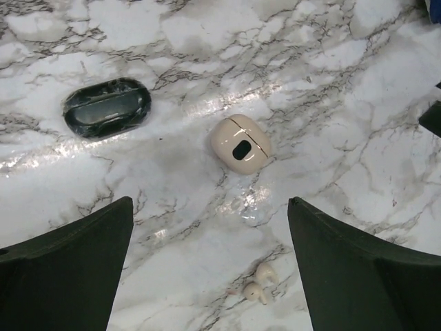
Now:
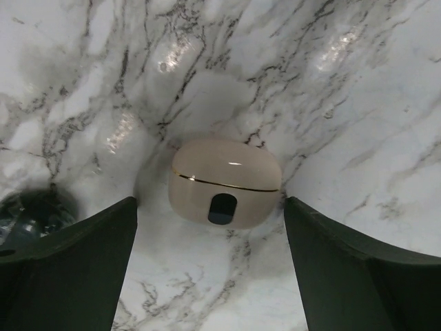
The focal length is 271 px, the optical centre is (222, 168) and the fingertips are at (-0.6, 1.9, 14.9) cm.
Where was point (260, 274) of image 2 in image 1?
[219, 226]
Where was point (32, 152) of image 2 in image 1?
[155, 72]
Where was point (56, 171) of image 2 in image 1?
[158, 88]
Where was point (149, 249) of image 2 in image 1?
[166, 168]
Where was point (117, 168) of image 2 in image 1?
[190, 108]
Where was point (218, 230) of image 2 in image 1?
[215, 176]
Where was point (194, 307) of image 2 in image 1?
[159, 233]
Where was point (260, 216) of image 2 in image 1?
[253, 167]
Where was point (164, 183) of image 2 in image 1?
[207, 131]
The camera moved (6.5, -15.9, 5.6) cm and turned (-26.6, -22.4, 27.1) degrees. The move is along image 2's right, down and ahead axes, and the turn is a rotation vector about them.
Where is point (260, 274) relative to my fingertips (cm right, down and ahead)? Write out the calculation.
In image 1: (219, 226)
Lens distortion: small
With the camera's turn undone = (219, 226) rotated by (26.6, 22.4, -27.1) degrees = (327, 67)
Parallax in y = 67 - 274 = -207 px
Pixels from centre = 67 - 168 = -101 px
Depth = (focal length * move down - pixels from centre * move ahead) / parallax = (271 * (-15.9) - (-101) * 5.6) / (-207) = (-4308.9 - (-565.6)) / (-207) = -3743.3 / (-207) = 18.1 cm
Right of the camera = (x - centre x) * depth / focal length = (260 - 222) * 18.1 / 271 = 2.5 cm
Down from the camera = (y - centre y) * depth / focal length = (274 - 168) * 18.1 / 271 = 7.1 cm
Offset = (right, down, depth) - fingertips = (2.5, 7.1, 18.1) - (-0.6, 1.9, 14.9) = (3.1, 5.2, 3.2) cm
Between the fingers? no
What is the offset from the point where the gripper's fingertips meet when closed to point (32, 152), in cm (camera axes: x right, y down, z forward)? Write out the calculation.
In image 1: (155, 72)
Lens distortion: small
With the camera's turn undone = (155, 72) rotated by (26.6, 22.4, -27.1) degrees = (177, -64)
Parallax in y = -64 - 152 = -216 px
Pixels from centre = -64 - 168 = -232 px
Depth = (focal length * move down - pixels from centre * move ahead) / parallax = (271 * (-15.9) - (-232) * 5.6) / (-216) = (-4308.9 - (-1299.2)) / (-216) = -3009.7 / (-216) = 13.9 cm
Right of the camera ~ -9.9 cm
Down from the camera ~ -0.8 cm
Offset = (right, down, depth) - fingertips = (-9.9, -0.8, 13.9) - (-0.6, 1.9, 14.9) = (-9.3, -2.7, -1.0) cm
Between the fingers? no
